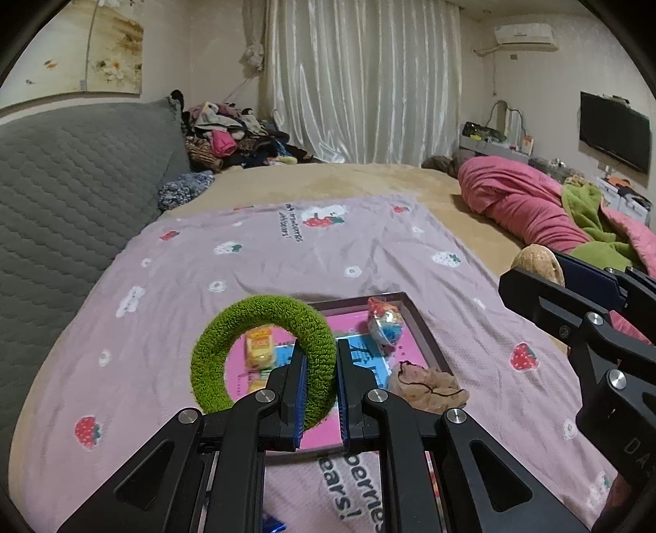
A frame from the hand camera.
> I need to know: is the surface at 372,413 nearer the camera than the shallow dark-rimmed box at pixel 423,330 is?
Yes.
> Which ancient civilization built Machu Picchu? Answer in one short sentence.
The Inca built Machu Picchu.
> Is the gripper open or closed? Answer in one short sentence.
The gripper is open, with a gap between its jaws.
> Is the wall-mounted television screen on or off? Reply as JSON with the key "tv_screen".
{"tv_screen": "off"}
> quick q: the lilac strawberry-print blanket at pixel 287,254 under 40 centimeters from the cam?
No.
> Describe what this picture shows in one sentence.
A robot gripper reaches over a bed covered with a pale purple strawberry-print sheet, with a fuzzy green ring at its jaws and a shallow dark-rimmed tray of small items beyond it.
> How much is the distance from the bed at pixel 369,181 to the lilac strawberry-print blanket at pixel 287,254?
74.3 centimeters.
